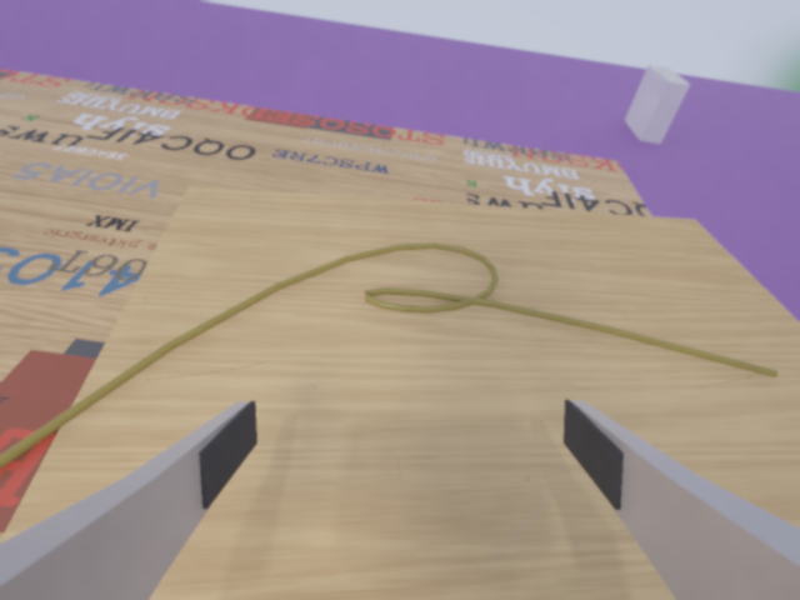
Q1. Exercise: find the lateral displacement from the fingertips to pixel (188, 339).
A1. Left by 10.2 cm

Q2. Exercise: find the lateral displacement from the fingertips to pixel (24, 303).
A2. Left by 18.4 cm

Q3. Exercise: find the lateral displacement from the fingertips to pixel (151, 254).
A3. Left by 14.4 cm

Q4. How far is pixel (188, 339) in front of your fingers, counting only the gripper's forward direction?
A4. About 7.0 cm

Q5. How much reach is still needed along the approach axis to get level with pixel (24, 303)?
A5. About 7.9 cm

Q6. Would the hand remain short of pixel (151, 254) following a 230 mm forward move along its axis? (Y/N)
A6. N

